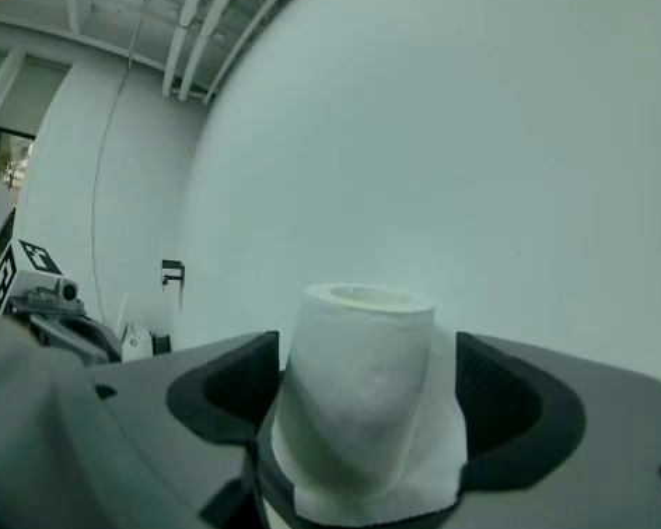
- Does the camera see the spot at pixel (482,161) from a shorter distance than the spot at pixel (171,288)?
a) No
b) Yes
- b
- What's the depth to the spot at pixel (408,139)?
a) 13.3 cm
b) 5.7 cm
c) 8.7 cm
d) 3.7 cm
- a
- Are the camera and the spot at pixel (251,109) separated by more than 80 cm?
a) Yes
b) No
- b
